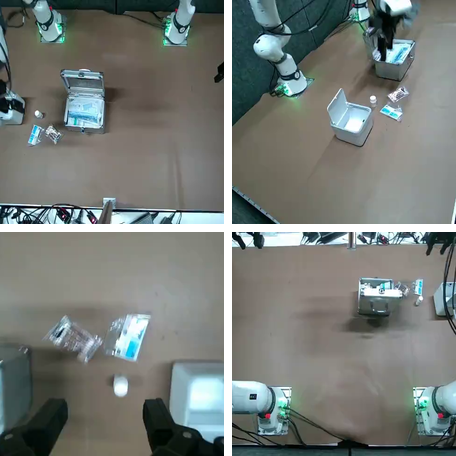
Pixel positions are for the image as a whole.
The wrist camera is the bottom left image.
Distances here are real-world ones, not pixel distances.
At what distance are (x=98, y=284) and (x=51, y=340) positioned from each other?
0.588 feet

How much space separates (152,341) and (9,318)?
0.359 meters

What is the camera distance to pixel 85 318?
443mm

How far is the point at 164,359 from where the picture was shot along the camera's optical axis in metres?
0.456

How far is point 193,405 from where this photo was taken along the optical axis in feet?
1.447

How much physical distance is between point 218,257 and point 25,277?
44.9 cm

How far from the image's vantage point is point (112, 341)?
0.451m

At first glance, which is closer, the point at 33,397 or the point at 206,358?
the point at 206,358

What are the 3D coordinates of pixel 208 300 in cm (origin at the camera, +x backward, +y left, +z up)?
(-42.6, -23.3, 10.5)

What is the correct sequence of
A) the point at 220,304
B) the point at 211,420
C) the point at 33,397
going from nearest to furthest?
the point at 211,420
the point at 220,304
the point at 33,397

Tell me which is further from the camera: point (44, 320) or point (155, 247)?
point (44, 320)

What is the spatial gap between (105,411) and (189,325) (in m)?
0.311

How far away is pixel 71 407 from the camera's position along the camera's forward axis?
478mm

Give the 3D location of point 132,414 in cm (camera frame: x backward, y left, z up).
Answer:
(-48.5, -5.6, -19.1)

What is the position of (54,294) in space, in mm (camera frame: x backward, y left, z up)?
(-434, 136, 117)

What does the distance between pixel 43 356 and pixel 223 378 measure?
0.408 m

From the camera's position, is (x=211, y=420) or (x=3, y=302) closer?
(x=211, y=420)

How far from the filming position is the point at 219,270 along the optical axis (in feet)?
1.349

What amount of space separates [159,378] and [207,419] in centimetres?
13.9

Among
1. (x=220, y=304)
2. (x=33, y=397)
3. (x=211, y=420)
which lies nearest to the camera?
(x=211, y=420)

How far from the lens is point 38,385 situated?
47.8 centimetres

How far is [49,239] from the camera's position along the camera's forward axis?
40.9 cm

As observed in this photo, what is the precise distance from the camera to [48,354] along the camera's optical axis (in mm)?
462
